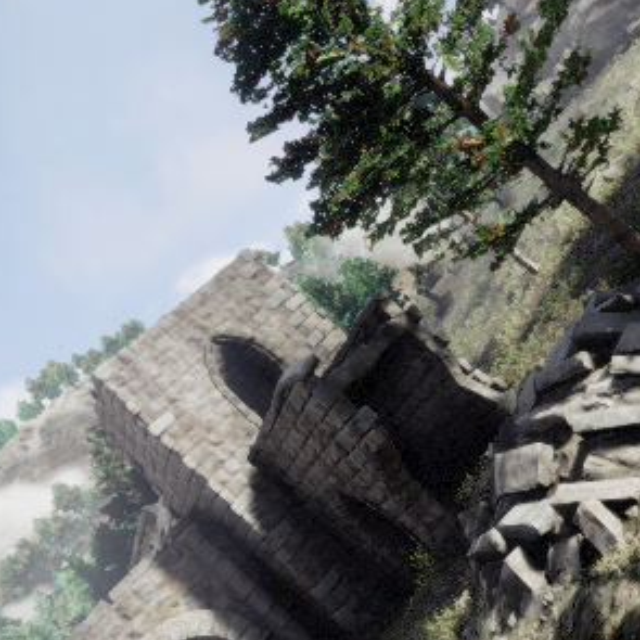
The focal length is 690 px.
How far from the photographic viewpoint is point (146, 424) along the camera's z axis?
18.7 metres

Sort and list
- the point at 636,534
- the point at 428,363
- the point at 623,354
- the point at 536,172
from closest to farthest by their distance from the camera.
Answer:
1. the point at 636,534
2. the point at 623,354
3. the point at 536,172
4. the point at 428,363

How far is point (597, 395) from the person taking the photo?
988cm

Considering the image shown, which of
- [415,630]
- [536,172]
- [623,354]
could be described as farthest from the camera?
[415,630]

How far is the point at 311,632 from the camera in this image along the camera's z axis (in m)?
19.8

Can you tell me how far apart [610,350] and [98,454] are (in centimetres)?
5064

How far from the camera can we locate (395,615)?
1699 centimetres

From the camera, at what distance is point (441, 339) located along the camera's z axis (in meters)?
16.0

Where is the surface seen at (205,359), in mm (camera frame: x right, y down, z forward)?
(-3169, 1014, 19863)

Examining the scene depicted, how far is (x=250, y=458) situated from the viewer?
18.5 metres

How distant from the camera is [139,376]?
19.3 metres

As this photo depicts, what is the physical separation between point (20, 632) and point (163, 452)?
4564cm

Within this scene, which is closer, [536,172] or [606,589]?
[606,589]

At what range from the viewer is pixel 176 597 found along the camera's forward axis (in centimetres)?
1937

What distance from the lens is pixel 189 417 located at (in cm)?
1906

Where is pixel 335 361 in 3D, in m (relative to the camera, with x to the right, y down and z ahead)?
(0.45, 1.06, 19.18)

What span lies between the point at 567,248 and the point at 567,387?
10205mm

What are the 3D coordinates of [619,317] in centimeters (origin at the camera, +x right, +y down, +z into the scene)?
(472, -5, 1066)

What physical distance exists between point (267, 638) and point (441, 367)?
8.97 metres

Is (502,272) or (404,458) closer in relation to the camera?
(404,458)

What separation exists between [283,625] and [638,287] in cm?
1370

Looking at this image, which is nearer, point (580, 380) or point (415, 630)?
point (580, 380)

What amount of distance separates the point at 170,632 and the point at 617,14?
36.9 meters
